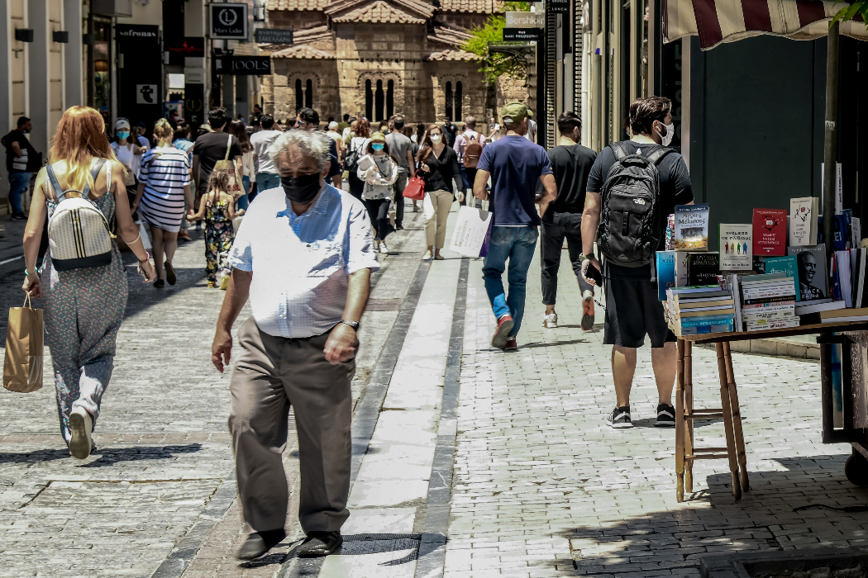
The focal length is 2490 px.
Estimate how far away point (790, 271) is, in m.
10.52
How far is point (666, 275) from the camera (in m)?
11.02
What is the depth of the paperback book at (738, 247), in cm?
1055.5
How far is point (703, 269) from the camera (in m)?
10.78
